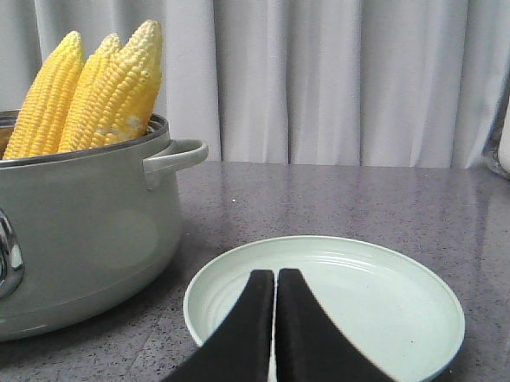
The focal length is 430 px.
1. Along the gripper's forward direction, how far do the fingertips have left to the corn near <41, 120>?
Looks like 301 millimeters.
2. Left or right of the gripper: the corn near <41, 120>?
That's left.
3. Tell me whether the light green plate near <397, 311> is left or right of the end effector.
Hmm, right.
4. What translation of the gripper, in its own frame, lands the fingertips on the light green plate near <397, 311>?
Shift 93 millimeters right, 132 millimeters down and 171 millimeters forward.
